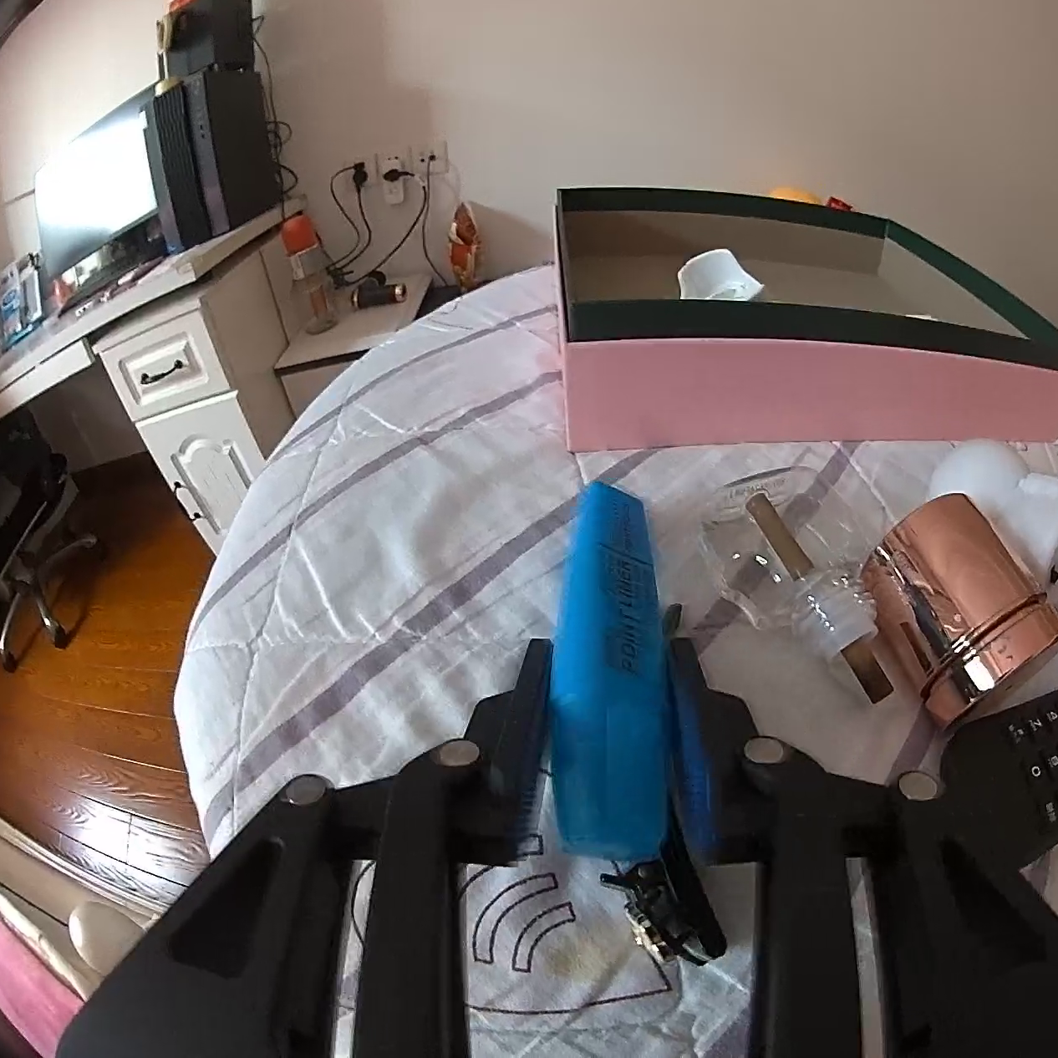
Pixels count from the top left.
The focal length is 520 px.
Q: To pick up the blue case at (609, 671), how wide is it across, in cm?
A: 2.4 cm
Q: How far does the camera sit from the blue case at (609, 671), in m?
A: 0.099 m
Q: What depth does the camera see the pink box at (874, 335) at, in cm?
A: 16.8 cm
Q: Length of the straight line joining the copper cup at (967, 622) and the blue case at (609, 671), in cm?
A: 8.6 cm
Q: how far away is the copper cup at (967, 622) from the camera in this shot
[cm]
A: 9.9 cm
